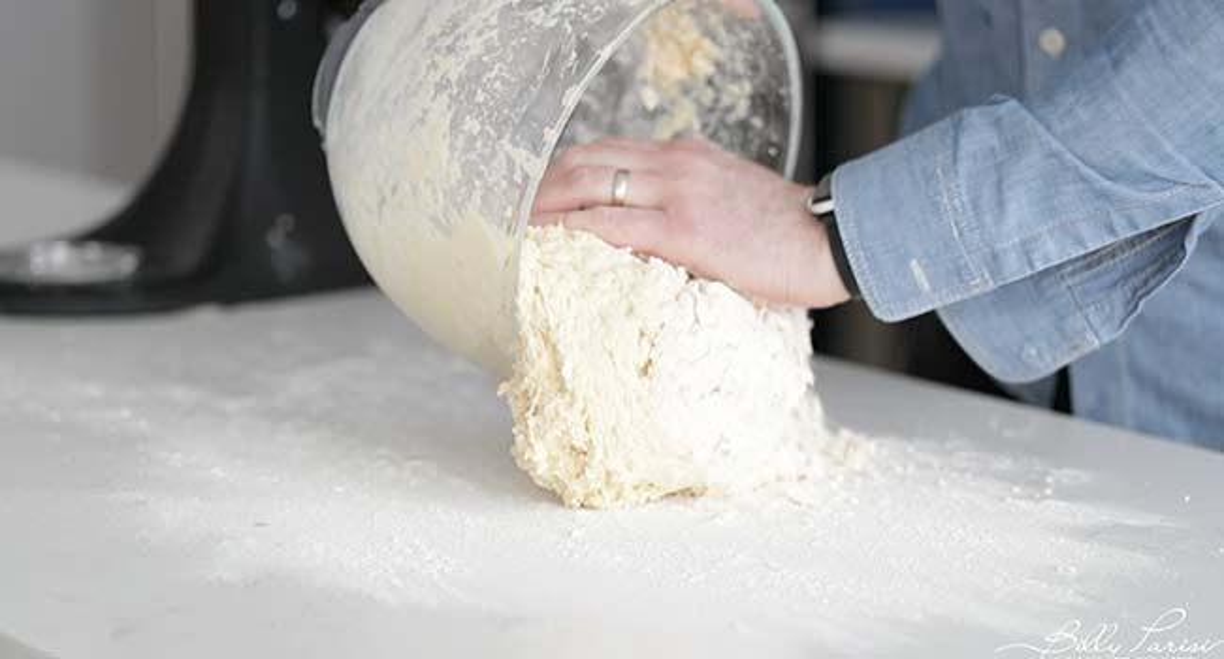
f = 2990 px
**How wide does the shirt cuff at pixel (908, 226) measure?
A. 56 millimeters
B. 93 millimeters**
B. 93 millimeters

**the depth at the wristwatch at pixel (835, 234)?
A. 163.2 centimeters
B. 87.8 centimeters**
A. 163.2 centimeters

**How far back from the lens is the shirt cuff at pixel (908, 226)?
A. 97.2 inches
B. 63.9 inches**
B. 63.9 inches

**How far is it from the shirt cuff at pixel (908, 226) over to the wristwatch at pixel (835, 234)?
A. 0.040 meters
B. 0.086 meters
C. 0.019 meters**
A. 0.040 meters

